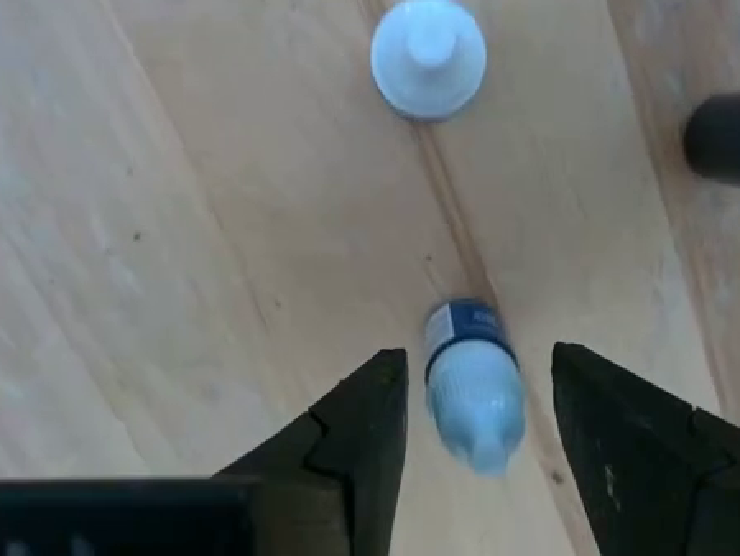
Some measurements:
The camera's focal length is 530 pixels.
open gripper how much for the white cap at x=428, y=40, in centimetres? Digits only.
1.6

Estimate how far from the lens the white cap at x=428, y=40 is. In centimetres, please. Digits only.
6.5

